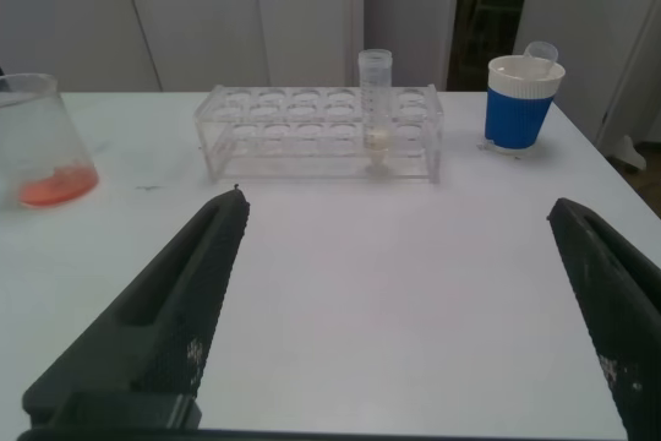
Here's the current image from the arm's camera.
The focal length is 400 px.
What is the length of the blue-and-white paper cup near (524, 77) at its widest or tallest, whichever is longer? 4.0 inches
Find the true width of the blue-and-white paper cup near (524, 77). 2.5 inches
